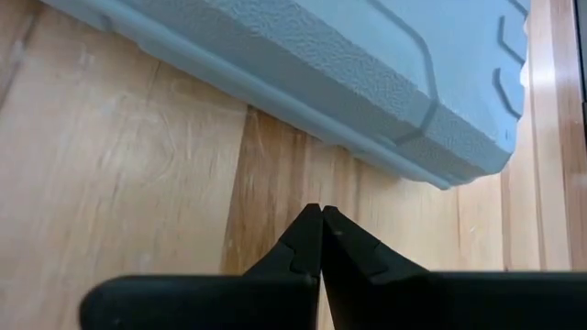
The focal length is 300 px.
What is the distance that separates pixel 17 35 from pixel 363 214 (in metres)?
0.14

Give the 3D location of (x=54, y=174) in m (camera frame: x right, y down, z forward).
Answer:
(-0.074, 0.002, 0.090)

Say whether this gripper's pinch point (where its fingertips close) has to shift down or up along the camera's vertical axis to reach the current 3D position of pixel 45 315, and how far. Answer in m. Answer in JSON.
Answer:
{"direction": "down", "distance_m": 0.023}

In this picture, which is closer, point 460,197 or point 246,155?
point 246,155

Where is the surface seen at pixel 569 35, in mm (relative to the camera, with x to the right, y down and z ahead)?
(278, -135, 300)

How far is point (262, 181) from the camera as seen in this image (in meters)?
0.12

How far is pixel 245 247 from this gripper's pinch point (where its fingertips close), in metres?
0.03

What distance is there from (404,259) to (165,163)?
8.4cm

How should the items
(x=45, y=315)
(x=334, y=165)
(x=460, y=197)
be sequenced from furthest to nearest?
(x=460, y=197), (x=334, y=165), (x=45, y=315)

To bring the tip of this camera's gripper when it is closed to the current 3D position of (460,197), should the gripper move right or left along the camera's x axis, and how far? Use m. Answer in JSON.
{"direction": "right", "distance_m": 0.092}

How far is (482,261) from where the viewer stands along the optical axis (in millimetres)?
185

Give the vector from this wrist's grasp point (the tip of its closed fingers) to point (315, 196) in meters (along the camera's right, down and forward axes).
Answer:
(-0.001, -0.006, 0.024)

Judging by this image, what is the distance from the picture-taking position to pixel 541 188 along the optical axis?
23.4 centimetres

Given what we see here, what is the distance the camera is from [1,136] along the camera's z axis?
0.09 metres

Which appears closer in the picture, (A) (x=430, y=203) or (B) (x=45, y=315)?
(B) (x=45, y=315)

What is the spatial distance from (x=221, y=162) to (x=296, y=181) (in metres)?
0.03

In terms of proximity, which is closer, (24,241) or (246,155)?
(24,241)

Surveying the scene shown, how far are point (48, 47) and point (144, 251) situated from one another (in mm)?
73

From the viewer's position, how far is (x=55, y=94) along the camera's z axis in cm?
9.3

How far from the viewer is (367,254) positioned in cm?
6.7

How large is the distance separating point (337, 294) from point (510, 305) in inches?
1.89

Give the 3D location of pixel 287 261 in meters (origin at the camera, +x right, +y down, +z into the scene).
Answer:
(-0.002, 0.020, 0.063)

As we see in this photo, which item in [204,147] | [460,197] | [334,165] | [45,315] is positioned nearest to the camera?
[45,315]

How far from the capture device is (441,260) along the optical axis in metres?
0.17

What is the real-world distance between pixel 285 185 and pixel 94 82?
7.8 cm

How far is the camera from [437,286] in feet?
0.12

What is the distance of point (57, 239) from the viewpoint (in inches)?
3.46
